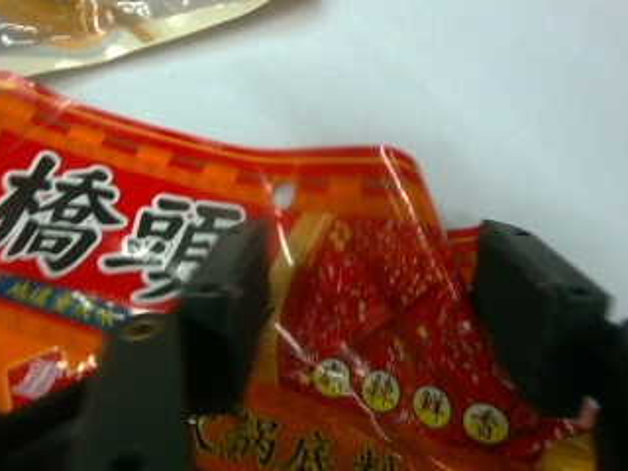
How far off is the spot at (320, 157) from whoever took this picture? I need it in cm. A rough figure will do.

Approximately 10cm.

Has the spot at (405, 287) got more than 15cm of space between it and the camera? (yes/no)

No.

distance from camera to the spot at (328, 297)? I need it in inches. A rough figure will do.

Approximately 4in.

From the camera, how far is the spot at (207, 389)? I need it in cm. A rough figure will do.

Approximately 7cm.

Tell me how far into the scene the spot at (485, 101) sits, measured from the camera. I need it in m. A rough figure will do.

Approximately 0.13m.

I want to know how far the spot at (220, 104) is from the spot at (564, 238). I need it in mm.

Approximately 108mm.

